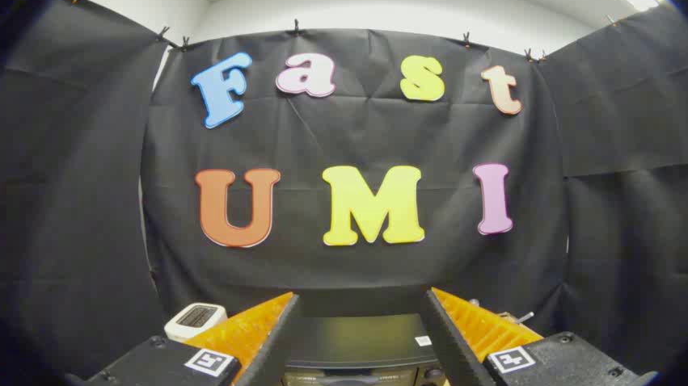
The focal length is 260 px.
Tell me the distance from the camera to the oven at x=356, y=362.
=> Maybe 375 millimeters.
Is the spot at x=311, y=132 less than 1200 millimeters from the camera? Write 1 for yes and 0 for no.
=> 1
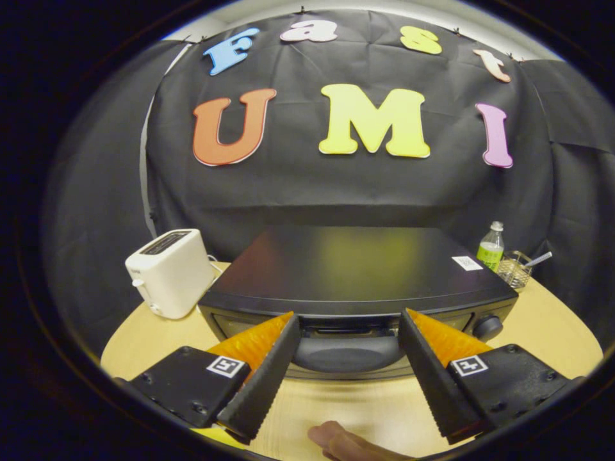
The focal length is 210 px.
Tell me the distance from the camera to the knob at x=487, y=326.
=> Maybe 121 millimeters.
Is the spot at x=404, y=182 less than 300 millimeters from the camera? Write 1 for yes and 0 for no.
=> 0
